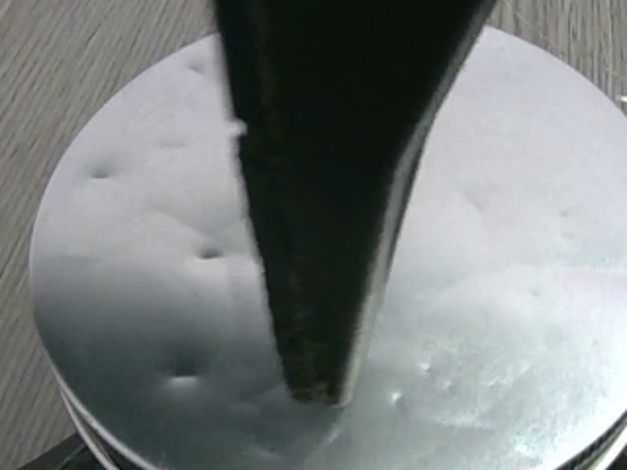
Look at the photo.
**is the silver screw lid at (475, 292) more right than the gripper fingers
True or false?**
True

